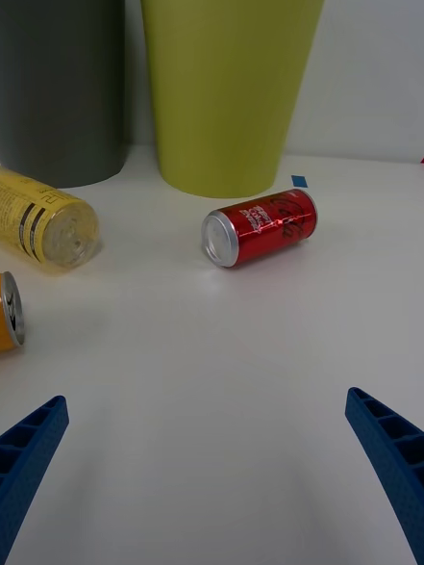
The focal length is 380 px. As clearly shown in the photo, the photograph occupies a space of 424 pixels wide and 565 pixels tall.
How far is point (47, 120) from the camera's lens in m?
0.407

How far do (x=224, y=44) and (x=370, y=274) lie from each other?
0.255 m

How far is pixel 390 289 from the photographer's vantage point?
34.6 cm

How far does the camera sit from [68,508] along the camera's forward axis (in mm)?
184

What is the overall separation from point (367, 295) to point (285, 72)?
0.784 ft

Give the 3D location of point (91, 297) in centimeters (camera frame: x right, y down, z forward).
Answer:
(-9.9, 1.3, 30.8)

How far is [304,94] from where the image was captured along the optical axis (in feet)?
1.814

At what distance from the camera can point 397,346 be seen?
0.289 metres

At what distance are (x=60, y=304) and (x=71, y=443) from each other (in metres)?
0.123

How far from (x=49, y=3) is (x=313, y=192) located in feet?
1.138

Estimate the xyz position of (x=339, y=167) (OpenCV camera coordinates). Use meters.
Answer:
(0.193, -0.173, 0.574)

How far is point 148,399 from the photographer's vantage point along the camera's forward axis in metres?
0.237

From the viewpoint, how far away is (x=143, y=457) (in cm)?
20.7

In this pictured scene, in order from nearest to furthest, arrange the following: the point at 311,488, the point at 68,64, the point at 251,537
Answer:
1. the point at 251,537
2. the point at 311,488
3. the point at 68,64

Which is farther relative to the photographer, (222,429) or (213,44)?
(213,44)

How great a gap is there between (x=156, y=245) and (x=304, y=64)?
255 mm

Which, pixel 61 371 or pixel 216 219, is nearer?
pixel 61 371

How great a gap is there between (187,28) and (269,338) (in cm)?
29.2

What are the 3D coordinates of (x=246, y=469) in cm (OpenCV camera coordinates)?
(1.9, 10.4, 20.7)

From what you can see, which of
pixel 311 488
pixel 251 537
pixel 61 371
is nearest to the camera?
pixel 251 537

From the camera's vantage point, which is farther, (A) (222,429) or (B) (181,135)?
(B) (181,135)

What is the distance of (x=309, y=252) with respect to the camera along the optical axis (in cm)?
38.5

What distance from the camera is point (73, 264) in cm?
33.4
